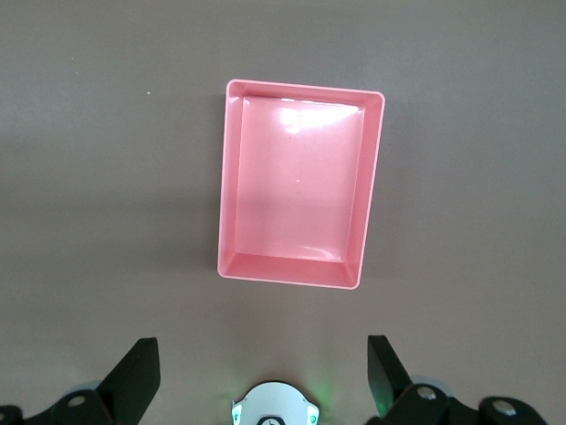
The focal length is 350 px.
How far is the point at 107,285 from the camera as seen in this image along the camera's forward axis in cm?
72.1

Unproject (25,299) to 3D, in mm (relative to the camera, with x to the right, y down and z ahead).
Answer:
(-539, 181, 736)

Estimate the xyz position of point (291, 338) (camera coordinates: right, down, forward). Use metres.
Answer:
(0.018, 0.261, 0.729)

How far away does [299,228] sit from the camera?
67.8cm

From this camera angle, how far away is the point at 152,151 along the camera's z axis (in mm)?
659

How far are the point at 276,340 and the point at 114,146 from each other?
0.496 metres

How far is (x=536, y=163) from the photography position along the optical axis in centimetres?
63.2

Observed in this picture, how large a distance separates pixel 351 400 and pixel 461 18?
2.517ft

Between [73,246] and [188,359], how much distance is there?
33.1 cm

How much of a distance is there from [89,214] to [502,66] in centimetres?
80.4

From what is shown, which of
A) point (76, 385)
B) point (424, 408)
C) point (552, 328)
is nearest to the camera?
point (424, 408)

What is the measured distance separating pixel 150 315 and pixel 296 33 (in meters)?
0.614

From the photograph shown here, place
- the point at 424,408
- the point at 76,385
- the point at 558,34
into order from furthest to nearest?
the point at 76,385 → the point at 558,34 → the point at 424,408

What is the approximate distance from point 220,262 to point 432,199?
40.3 cm

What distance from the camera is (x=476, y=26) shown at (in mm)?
589

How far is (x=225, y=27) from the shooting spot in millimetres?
608

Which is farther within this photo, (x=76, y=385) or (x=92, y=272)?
(x=76, y=385)

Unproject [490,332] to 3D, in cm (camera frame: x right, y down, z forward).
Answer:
(42.2, 24.3, 70.7)

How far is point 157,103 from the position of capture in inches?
25.19

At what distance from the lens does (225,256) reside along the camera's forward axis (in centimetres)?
62.7

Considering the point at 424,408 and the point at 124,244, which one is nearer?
the point at 424,408

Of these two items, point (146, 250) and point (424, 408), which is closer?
point (424, 408)

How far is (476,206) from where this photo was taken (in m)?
0.653
